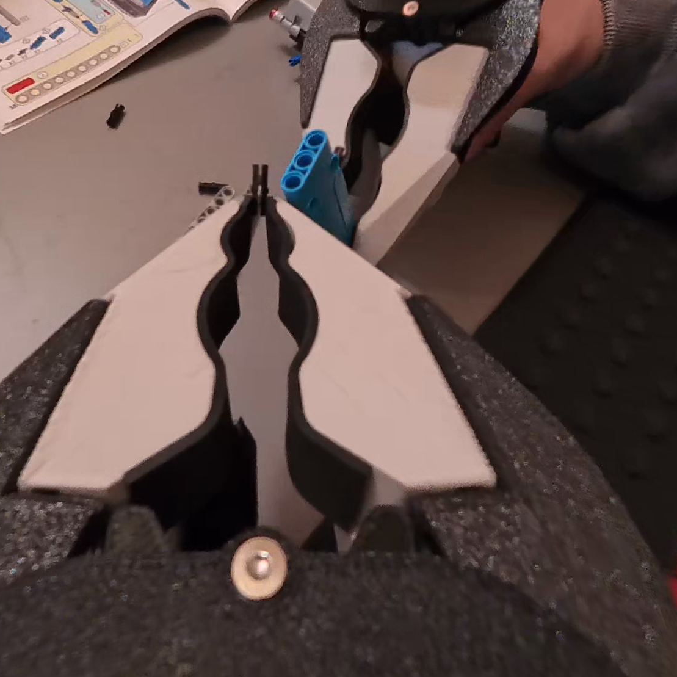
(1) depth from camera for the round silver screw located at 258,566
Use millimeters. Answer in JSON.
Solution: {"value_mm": 57}
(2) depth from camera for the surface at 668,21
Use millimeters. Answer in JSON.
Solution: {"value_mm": 243}
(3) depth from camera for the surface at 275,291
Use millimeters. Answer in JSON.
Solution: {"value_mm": 235}
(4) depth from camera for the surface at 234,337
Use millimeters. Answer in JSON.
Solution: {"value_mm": 220}
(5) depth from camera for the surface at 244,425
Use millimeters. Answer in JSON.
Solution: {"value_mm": 203}
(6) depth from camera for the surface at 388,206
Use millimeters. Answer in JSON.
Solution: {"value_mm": 184}
